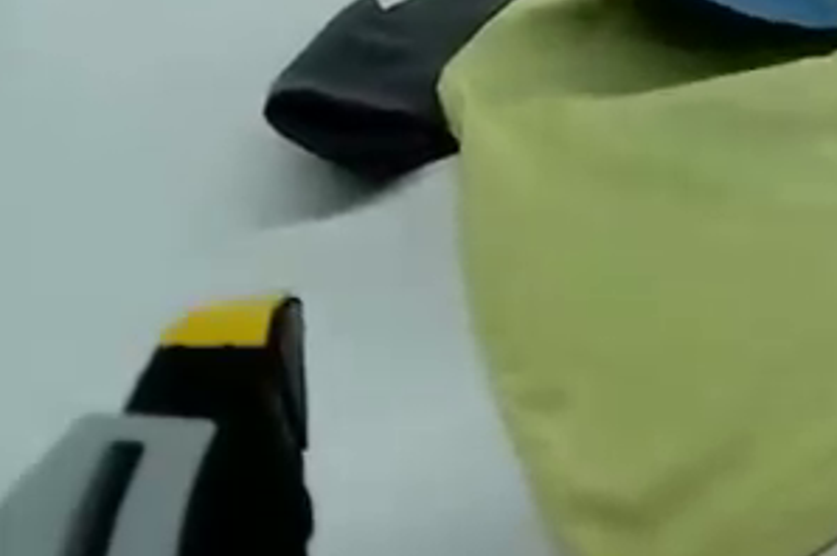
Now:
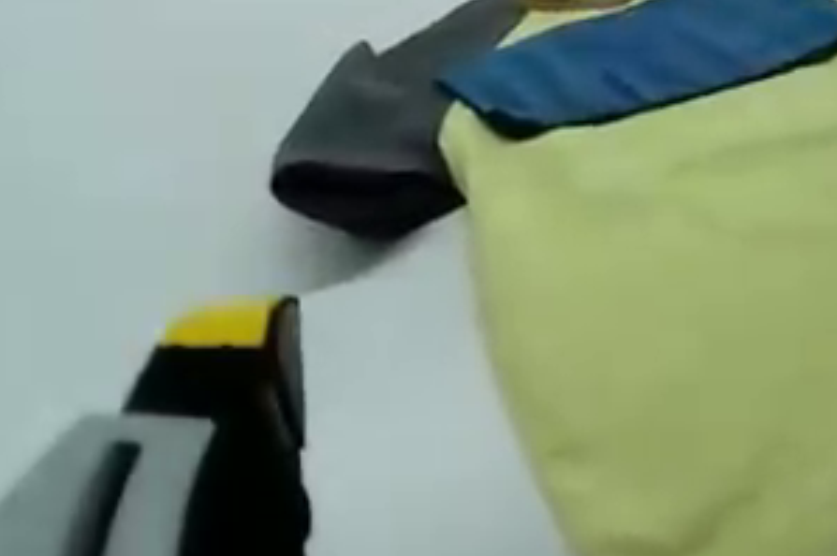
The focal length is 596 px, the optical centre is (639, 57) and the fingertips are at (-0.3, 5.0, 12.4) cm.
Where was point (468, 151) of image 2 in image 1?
[465, 101]
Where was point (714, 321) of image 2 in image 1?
[699, 288]
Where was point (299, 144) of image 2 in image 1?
[298, 74]
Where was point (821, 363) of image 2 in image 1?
[803, 338]
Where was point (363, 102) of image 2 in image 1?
[365, 46]
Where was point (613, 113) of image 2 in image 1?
[613, 82]
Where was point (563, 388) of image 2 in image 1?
[541, 341]
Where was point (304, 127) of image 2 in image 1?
[304, 62]
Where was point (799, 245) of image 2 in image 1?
[787, 223]
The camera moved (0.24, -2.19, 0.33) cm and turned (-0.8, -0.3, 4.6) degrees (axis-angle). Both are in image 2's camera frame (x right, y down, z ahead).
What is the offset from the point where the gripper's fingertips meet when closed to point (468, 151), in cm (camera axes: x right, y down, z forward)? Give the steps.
In image 1: (465, 101)
Lens distortion: small
Without the rotation = (465, 101) rotated by (0.8, 0.3, -4.6) degrees = (472, 106)
Shift in y = 106 − 151 = -45 px
Pixels from centre = 106 − 57 = 49 px
Depth = (focal length × move down − pixels from centre × move ahead) ÷ shift = (596 × (-2.19) − 49 × 0.33) ÷ (-45) = (-1305.24 − 16.17) ÷ (-45) = -1321.41 ÷ (-45) = 29.4 cm
Right of the camera ≈ -8.8 cm
Down from the camera ≈ 4.8 cm
From the fingertips = (right, down, depth) − fingertips = (-8.8, 4.8, 29.4) − (-0.3, 5.0, 12.4) = (-8.5, -0.2, 17.0) cm
Between the fingers? no
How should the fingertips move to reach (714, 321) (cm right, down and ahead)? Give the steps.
In image 1: (699, 288)
Lens distortion: too large to triangulate
Depth by eye ≈ 23.4 cm
Right of the camera ≈ 3.2 cm
Down from the camera ≈ 11.2 cm
From the fingertips = (right, down, depth) − fingertips = (3.2, 11.2, 23.4) − (-0.3, 5.0, 12.4) = (3.5, 6.2, 11.0) cm
Between the fingers? no
